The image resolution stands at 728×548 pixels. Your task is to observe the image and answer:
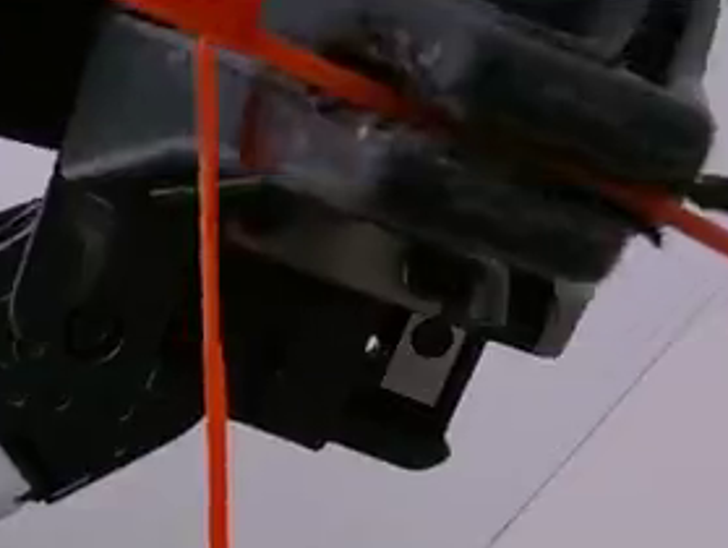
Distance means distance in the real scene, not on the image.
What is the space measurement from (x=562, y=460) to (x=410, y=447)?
29.24 inches

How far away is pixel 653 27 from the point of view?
0.379ft

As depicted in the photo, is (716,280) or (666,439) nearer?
(666,439)

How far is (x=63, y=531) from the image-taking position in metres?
0.826

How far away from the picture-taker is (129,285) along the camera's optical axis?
12.8 cm

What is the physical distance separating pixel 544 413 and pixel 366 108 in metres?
0.819

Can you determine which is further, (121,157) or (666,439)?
(666,439)

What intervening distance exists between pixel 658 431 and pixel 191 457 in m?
0.360

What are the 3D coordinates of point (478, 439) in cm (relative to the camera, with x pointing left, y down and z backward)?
(-9.1, 13.5, -85.8)

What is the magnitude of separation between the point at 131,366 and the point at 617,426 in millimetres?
757

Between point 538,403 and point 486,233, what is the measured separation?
81.7cm

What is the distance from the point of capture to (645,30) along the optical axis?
4.52 inches

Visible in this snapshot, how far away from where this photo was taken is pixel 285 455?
2.750ft

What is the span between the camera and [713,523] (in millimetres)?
674

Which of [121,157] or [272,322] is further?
[272,322]

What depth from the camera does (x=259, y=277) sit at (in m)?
0.145

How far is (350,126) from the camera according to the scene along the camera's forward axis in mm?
64

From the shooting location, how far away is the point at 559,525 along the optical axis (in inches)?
32.00

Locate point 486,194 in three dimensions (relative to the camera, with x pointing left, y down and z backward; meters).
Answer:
(-0.007, -0.004, -0.059)

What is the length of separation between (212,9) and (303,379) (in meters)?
0.094

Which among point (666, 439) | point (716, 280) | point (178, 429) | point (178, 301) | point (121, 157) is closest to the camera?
point (121, 157)

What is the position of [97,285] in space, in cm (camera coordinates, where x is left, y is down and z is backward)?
(3.4, 0.2, -12.7)

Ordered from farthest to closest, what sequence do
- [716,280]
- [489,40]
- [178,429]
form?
1. [716,280]
2. [178,429]
3. [489,40]
